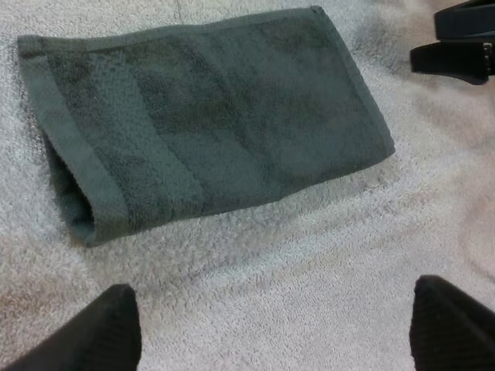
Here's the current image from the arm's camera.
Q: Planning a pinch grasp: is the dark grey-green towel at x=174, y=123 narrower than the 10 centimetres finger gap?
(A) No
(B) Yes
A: A
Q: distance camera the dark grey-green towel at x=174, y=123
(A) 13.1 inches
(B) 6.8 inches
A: A
